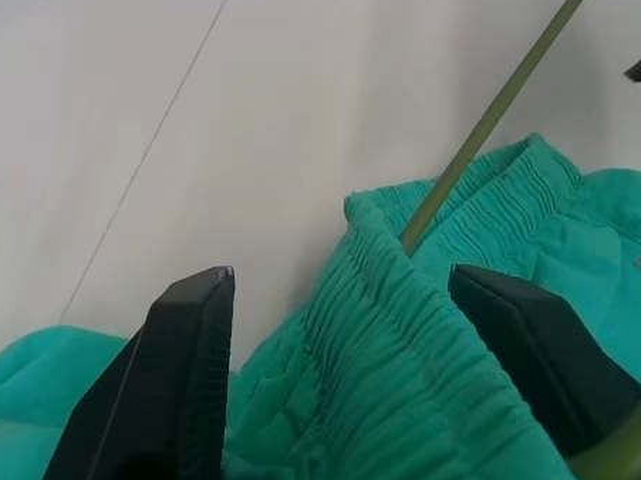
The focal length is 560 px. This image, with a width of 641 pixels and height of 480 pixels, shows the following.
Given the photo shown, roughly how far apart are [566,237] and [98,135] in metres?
0.20

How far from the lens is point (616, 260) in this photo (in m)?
0.21

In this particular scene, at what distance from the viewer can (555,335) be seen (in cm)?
6.8

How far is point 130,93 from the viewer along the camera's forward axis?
270 mm

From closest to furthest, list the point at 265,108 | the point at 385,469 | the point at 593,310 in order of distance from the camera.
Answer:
1. the point at 385,469
2. the point at 593,310
3. the point at 265,108

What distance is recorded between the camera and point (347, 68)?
275 millimetres

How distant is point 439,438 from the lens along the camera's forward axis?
6.2 centimetres

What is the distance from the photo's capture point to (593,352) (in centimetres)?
6.7

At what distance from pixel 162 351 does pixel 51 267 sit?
6.37 inches

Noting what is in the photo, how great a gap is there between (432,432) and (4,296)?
0.613 feet

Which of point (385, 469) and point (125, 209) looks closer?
point (385, 469)

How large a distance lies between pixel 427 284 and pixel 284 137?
182 mm

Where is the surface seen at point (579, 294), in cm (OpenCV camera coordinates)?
(9.1, 2.0, 20.3)

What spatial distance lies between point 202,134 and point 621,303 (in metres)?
0.18

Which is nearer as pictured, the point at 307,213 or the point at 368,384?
the point at 368,384

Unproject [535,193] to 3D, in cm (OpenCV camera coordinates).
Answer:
(8.2, -1.8, 22.0)

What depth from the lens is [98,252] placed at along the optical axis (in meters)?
0.21

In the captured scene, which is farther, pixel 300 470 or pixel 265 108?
pixel 265 108

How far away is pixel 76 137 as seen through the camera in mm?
252

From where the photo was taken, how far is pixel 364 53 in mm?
281

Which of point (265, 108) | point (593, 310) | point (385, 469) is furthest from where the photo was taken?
point (265, 108)

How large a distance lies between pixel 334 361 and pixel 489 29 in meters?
0.25

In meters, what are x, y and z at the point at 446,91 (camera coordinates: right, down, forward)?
(0.058, -0.069, 0.263)
